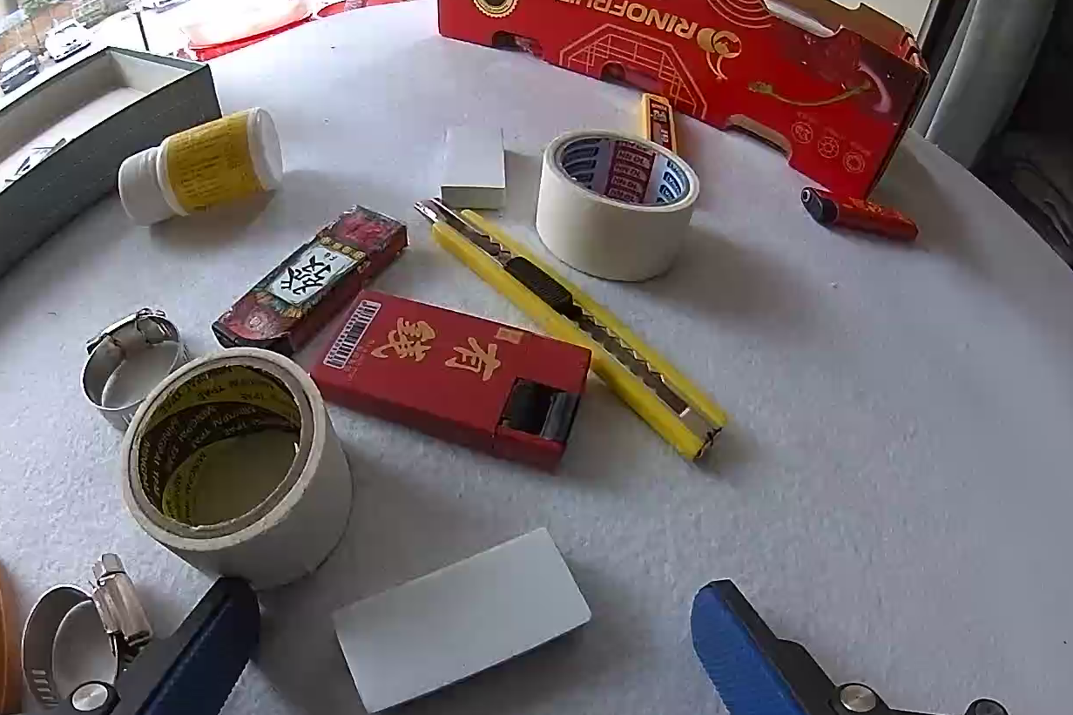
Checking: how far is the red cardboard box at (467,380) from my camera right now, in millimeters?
131 mm.
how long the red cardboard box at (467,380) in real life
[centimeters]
6.6 cm.
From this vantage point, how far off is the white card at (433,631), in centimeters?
10.4 cm.
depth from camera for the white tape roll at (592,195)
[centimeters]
14.4 cm.
